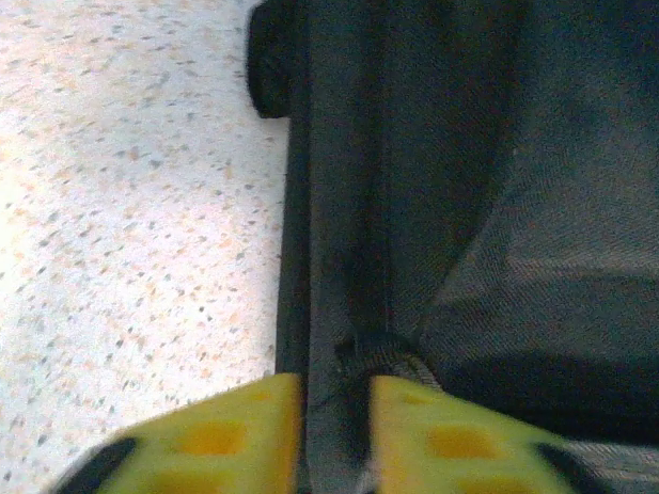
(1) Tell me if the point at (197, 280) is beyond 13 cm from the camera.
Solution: Yes
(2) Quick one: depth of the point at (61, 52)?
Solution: 17.4 cm
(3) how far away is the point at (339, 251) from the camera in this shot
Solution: 13.8 cm
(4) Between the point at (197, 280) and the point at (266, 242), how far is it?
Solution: 3.4 cm
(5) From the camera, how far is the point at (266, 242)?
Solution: 18.7 cm
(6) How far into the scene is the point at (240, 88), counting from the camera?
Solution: 18.6 cm
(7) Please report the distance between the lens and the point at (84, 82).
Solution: 17.6 cm
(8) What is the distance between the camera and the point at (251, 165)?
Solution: 18.6 cm
